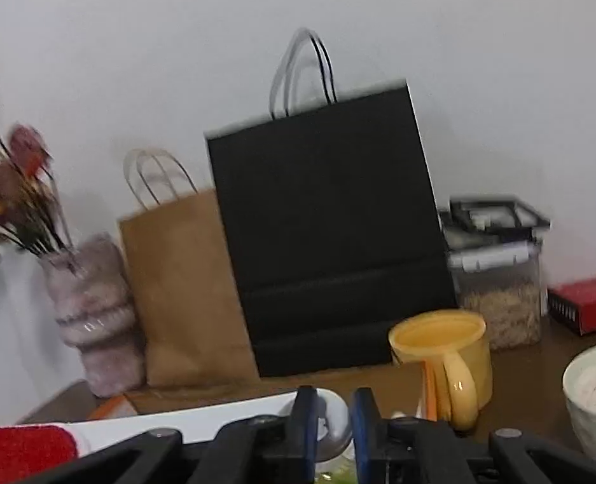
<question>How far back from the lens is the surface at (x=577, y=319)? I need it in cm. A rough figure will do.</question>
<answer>49</answer>
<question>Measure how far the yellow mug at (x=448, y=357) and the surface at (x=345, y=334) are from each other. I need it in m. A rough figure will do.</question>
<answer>0.19</answer>
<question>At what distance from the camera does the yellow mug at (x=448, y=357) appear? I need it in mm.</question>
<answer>382</answer>
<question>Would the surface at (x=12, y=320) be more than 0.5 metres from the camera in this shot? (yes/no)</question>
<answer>yes</answer>
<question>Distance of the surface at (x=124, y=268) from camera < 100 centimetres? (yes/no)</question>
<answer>yes</answer>
